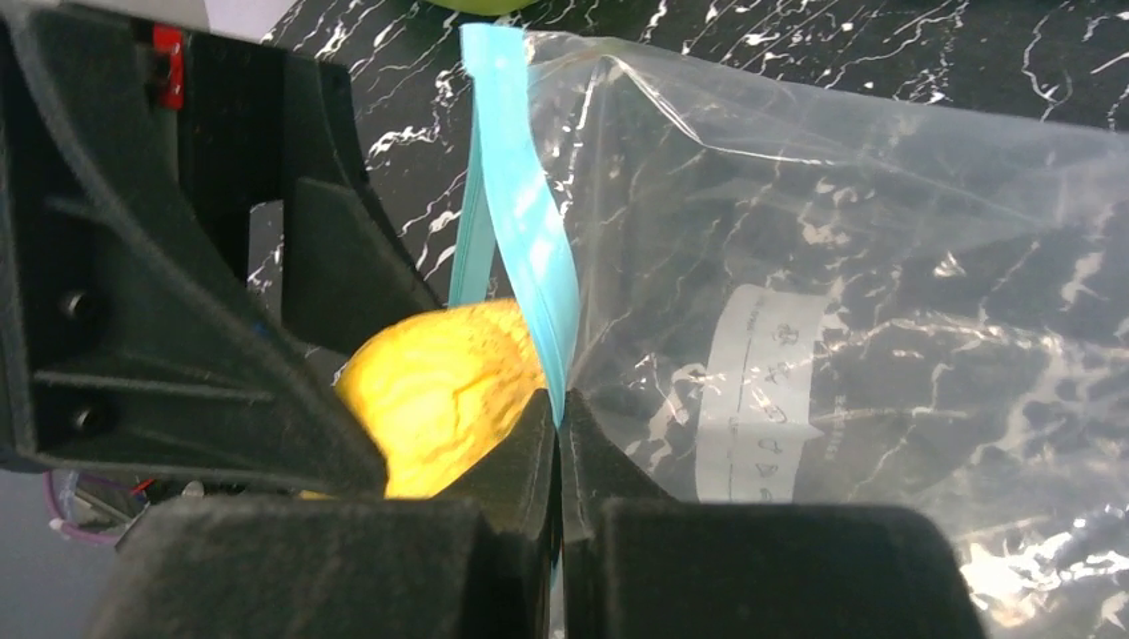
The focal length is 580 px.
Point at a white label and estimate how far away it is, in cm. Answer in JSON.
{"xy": [754, 429], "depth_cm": 30.5}
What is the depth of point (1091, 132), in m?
0.295
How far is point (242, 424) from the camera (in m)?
0.139
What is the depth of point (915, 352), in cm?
29.0
